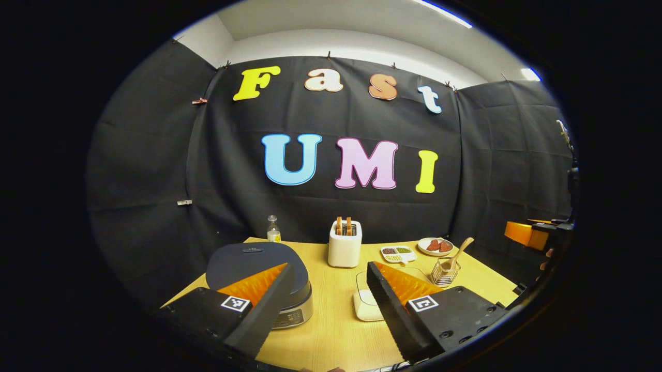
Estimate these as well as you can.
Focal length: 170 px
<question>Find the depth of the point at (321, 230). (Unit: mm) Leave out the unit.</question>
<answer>867</answer>
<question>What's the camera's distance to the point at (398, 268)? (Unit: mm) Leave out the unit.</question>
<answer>570</answer>
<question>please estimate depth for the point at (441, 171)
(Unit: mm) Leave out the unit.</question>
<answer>792</answer>
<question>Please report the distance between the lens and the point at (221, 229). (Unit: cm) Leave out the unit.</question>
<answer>82.6</answer>
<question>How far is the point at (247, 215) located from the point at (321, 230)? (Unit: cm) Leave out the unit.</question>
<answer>42.1</answer>
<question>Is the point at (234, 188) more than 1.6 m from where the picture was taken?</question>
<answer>Nope.</answer>
